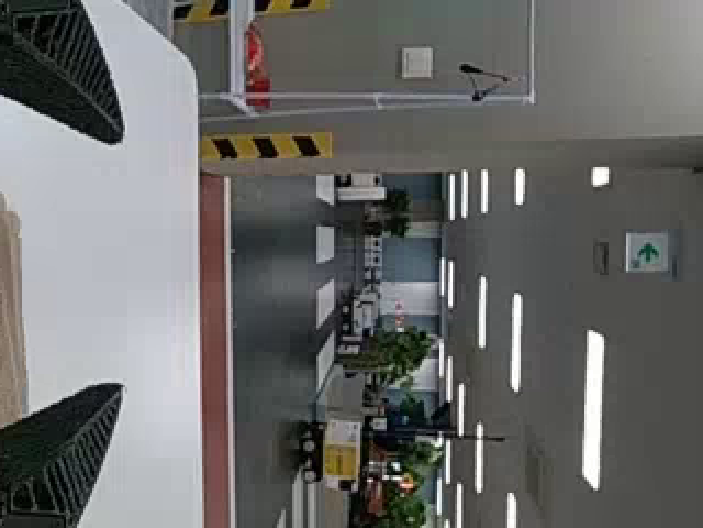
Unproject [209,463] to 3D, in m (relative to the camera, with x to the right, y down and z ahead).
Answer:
(-0.904, 1.266, 2.957)

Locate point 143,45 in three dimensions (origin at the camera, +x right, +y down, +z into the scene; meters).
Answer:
(-0.222, -0.234, 0.488)

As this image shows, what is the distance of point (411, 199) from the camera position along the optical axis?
11.30 meters

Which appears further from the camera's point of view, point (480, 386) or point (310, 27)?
point (480, 386)

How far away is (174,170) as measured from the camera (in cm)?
56.2

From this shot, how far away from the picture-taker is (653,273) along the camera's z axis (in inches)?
123.60

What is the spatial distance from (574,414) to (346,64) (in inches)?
150.53

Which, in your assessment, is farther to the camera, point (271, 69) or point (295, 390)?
point (295, 390)

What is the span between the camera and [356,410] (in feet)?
21.51

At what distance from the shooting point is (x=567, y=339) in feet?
15.13

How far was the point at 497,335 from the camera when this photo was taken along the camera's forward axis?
7.59 meters

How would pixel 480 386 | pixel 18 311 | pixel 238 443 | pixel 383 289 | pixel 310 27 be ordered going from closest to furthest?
pixel 18 311 < pixel 310 27 < pixel 238 443 < pixel 480 386 < pixel 383 289

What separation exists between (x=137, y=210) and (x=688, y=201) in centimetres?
311.1

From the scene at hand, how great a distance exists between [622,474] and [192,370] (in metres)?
3.80

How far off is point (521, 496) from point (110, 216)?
661.8 centimetres

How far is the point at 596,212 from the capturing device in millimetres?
4014

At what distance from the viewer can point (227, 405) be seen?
10.681 ft

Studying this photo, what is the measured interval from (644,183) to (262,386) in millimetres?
3242

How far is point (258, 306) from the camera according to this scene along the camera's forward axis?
396.2cm

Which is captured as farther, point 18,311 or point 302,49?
point 302,49

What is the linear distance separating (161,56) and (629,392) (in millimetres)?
3751

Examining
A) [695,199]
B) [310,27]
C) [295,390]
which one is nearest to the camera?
[310,27]

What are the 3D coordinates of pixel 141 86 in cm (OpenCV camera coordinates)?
(-22.3, -18.8, 48.6)
